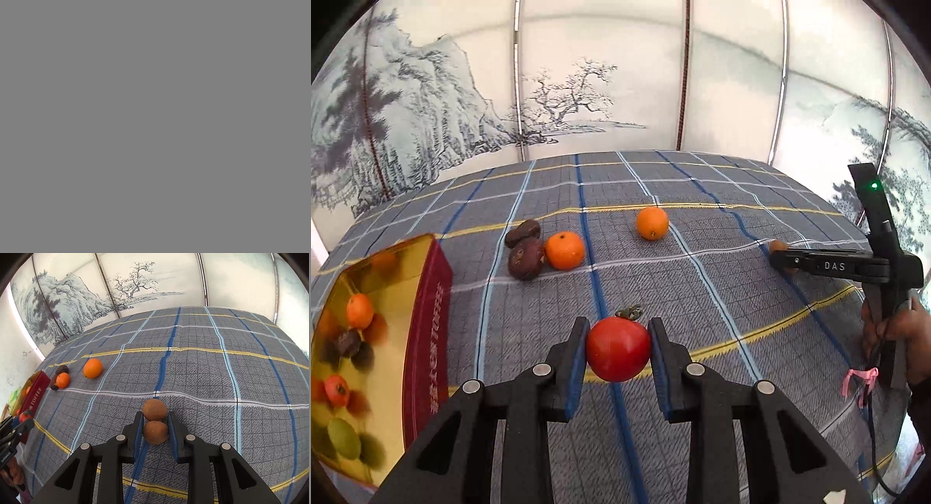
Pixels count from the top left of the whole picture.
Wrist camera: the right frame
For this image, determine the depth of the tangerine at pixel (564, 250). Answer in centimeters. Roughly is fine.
21 cm
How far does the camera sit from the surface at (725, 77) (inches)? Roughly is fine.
22 in
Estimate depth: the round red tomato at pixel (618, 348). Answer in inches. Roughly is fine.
4 in
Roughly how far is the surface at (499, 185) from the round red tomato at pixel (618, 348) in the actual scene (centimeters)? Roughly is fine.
42 cm
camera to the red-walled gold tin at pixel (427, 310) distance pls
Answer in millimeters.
136 mm
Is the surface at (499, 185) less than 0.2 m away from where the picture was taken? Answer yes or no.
no
